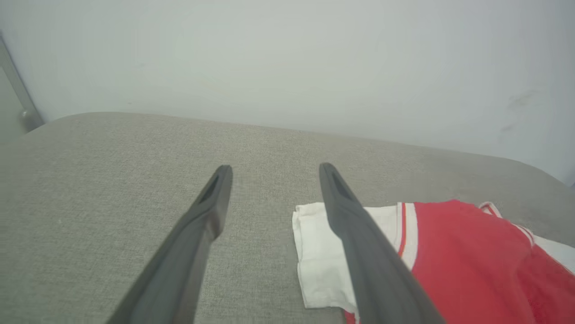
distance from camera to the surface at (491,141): 0.677 metres
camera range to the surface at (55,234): 0.198 metres
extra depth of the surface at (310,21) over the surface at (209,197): 0.402 metres
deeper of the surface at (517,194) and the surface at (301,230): the surface at (517,194)
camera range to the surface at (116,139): 0.335 metres
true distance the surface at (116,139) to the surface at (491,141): 0.985 metres
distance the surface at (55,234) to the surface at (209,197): 0.230 metres
